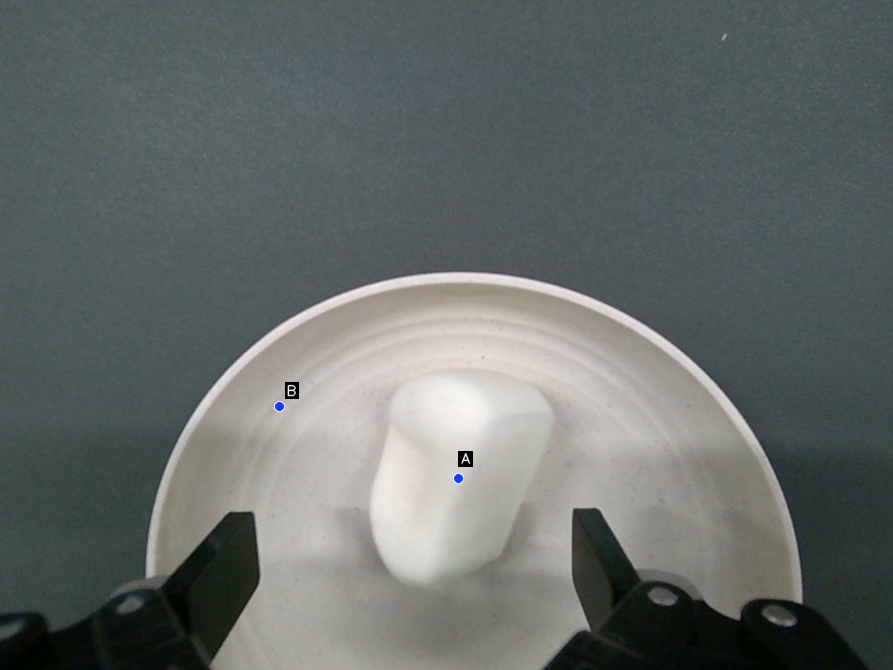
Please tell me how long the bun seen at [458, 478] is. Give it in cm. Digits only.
7.2
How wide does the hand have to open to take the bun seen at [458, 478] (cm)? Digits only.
5.0
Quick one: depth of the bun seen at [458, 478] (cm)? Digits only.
17.3
